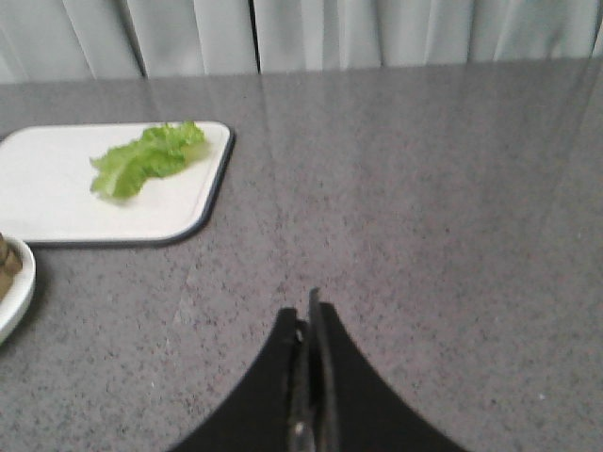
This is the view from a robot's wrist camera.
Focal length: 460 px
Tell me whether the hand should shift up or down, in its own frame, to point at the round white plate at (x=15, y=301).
It's down in the gripper's frame.

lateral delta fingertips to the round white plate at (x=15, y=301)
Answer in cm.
23.9cm to the left or so.

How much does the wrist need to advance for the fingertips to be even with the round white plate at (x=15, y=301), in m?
Around 0.238m to go.

